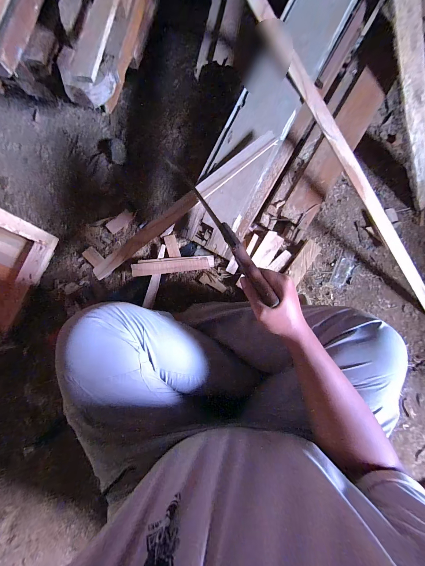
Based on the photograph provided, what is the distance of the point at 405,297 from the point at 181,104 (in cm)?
92.5

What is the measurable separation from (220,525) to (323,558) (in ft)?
0.285

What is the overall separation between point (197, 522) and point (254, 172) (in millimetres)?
596

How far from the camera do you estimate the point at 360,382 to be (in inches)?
15.90

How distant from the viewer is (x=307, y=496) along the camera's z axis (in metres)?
0.242

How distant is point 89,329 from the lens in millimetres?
380

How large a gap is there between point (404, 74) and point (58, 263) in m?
1.051

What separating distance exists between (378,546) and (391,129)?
3.461 feet

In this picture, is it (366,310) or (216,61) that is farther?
(366,310)

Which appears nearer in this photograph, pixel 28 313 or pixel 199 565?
pixel 199 565

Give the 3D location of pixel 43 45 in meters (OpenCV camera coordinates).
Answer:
(-0.362, -0.506, 0.492)

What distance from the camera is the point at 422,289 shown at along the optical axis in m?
0.670

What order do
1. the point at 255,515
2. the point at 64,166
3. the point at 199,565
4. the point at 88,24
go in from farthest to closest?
the point at 64,166
the point at 88,24
the point at 255,515
the point at 199,565

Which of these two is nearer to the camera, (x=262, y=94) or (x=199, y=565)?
(x=199, y=565)

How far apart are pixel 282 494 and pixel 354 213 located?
77.3cm

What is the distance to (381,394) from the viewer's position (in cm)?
40.7

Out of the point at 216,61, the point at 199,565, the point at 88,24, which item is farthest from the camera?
the point at 216,61

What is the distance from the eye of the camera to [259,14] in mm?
481

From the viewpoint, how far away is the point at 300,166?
66.0 centimetres

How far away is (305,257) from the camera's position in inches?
27.19

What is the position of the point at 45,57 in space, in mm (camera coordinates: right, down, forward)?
(-363, -492, 501)

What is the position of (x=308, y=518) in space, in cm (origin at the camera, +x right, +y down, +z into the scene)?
(9.1, 22.4, 21.9)

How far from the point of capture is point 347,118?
0.638 meters
